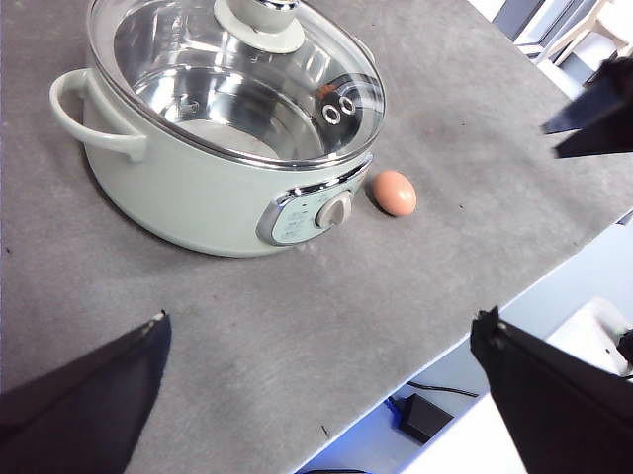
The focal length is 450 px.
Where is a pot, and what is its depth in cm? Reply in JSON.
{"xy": [198, 168], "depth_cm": 29.7}
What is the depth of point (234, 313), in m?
0.381
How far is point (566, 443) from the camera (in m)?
0.093
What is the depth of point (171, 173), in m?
0.310
